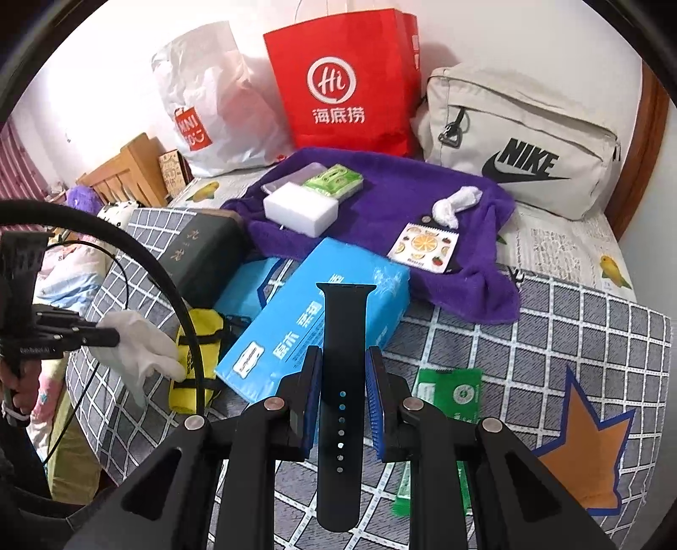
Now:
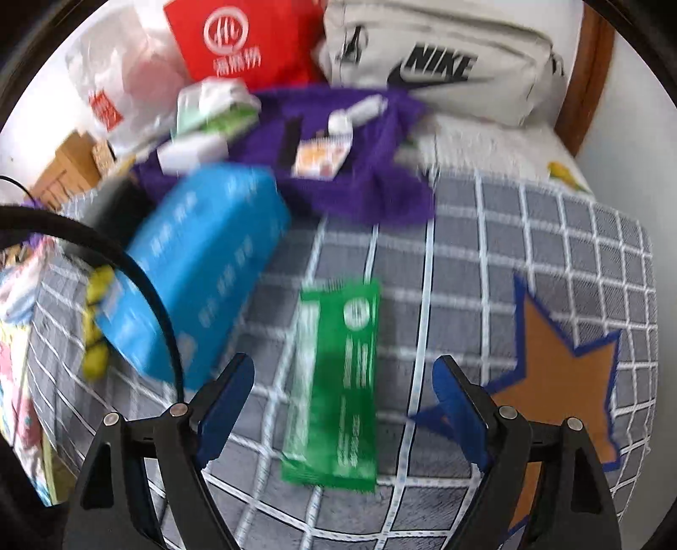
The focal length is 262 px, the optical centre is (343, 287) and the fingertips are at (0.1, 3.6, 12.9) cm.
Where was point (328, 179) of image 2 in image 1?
[439, 271]
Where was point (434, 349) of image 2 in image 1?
[510, 422]
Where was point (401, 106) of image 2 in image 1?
[497, 204]
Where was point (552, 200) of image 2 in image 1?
[602, 302]
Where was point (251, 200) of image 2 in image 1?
[395, 293]
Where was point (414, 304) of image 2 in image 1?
[499, 387]
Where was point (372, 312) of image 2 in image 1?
[476, 396]
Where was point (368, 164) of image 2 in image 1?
[478, 268]
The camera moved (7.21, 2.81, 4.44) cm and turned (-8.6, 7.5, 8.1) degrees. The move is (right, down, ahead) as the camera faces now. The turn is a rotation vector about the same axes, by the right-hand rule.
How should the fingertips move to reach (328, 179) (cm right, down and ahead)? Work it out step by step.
Same point in image 1: (439, 271)
Lens distortion: too large to triangulate
Depth by eye ≈ 17.6 cm
Right of the camera ≈ -1.1 cm
Down from the camera ≈ -7.7 cm
Offset = (right, down, depth) − fingertips = (-1.1, -7.7, 17.6) − (0.1, 3.6, 12.9) = (-1.2, -11.3, 4.7) cm
Would the fingertips close on that exact spot? no
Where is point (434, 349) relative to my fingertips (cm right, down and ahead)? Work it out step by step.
Same point in image 1: (510, 422)
Lens distortion: too large to triangulate
Depth by eye ≈ 15.2 cm
Right of the camera ≈ 5.6 cm
Down from the camera ≈ 3.8 cm
Offset = (right, down, depth) − fingertips = (5.6, 3.8, 15.2) − (0.1, 3.6, 12.9) = (5.5, 0.2, 2.3) cm
Would the fingertips close on that exact spot? no
